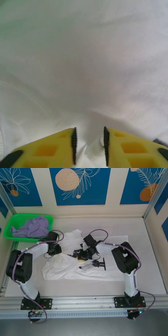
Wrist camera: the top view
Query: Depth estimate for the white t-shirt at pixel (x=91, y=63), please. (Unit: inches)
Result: 4.4 in
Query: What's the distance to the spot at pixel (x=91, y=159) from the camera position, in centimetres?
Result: 12.1 cm
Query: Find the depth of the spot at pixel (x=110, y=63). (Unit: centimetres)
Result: 11.4 cm
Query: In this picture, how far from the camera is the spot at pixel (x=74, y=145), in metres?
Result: 0.090 m
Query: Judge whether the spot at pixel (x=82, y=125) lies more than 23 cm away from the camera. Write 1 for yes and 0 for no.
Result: 0
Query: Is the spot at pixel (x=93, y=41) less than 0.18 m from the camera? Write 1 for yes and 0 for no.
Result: 1
